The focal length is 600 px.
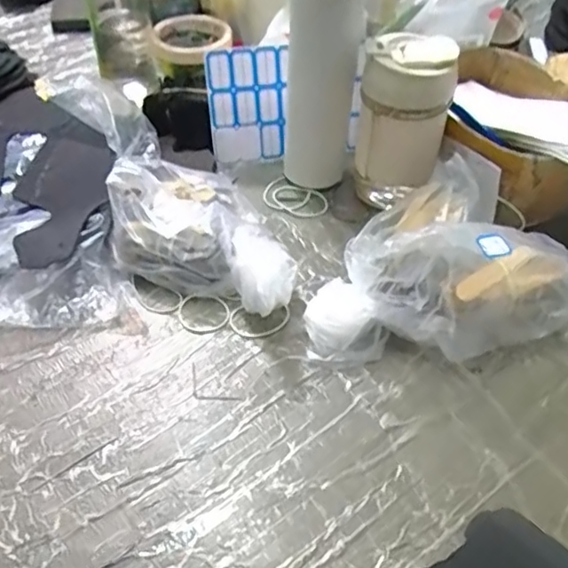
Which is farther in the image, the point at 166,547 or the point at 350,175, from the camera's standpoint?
the point at 350,175

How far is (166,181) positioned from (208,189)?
4.2cm

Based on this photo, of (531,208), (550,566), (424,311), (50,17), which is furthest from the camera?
(50,17)

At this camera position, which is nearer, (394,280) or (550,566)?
(550,566)

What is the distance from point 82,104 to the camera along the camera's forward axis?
24.97 inches

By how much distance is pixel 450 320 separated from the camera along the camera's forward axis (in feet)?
1.514

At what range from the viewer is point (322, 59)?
0.557 m

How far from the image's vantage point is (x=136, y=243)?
52.3 centimetres

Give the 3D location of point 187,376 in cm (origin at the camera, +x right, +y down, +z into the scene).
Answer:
(-7.5, 7.3, 47.1)

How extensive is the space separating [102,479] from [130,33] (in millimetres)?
543

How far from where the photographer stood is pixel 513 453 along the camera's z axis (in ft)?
1.415

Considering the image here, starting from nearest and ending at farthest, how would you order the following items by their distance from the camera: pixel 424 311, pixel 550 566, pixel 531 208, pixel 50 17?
pixel 550 566
pixel 424 311
pixel 531 208
pixel 50 17

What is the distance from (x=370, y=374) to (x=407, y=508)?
0.354ft

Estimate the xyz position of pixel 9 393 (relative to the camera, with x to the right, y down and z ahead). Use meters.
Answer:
(-0.209, 0.083, 0.458)

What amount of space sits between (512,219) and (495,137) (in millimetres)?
79

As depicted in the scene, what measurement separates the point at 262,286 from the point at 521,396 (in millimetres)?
217

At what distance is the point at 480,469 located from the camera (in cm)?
42.2

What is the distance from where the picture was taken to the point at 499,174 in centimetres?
53.4

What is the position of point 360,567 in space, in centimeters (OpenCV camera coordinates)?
(4.8, 17.7, 37.6)

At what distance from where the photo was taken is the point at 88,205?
54.7 cm

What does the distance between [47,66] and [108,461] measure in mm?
589

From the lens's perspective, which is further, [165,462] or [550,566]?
[165,462]

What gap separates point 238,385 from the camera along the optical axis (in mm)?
468
